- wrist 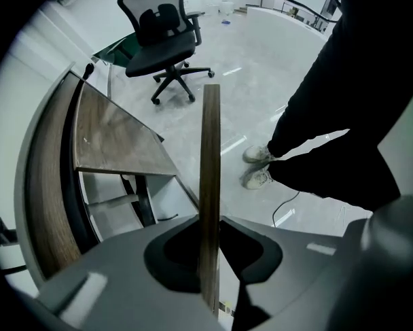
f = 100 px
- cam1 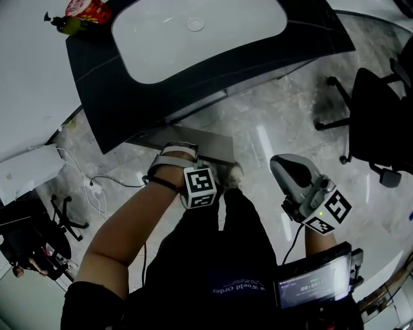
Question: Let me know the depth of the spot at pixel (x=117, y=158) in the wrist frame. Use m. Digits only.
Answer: 0.219

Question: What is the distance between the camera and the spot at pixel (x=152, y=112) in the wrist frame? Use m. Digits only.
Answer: 0.937

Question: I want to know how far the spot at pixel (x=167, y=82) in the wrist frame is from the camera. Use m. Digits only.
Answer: 0.802

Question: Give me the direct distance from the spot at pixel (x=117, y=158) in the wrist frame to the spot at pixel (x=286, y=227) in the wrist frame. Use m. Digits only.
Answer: 1.043

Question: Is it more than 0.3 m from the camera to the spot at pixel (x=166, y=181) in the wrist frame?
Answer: yep

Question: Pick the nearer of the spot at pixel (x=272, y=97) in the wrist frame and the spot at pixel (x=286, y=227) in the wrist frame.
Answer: spot at pixel (x=286, y=227) in the wrist frame

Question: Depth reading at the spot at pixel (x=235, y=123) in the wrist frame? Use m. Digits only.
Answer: 0.767

